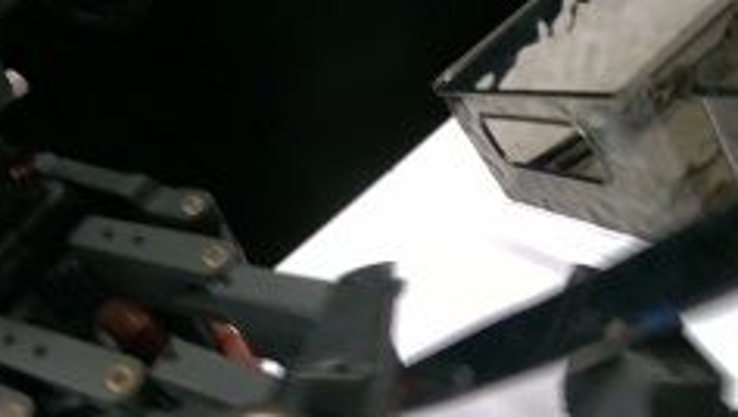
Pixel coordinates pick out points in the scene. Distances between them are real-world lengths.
Straight-line distance, point <586, 29> to point <45, 1>: 83.8 cm.
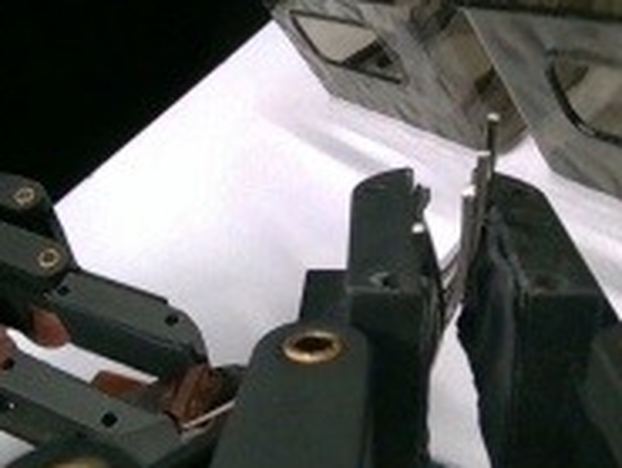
Straight-line distance, point <576, 297> to point <411, 99>: 24.2 cm.
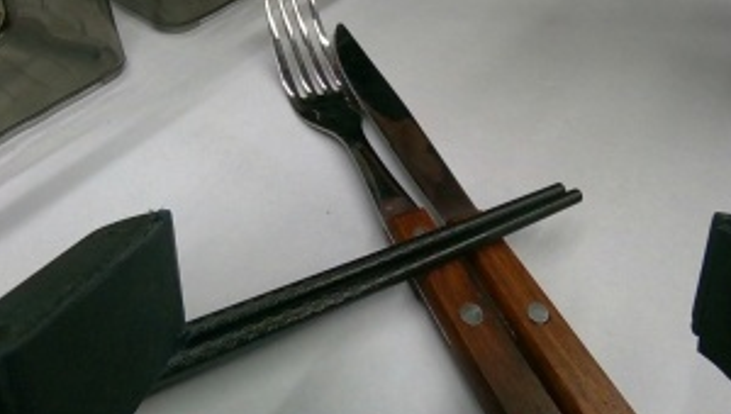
Straight-line distance, point <617, 259> to point <598, 332>: 3.0 cm.
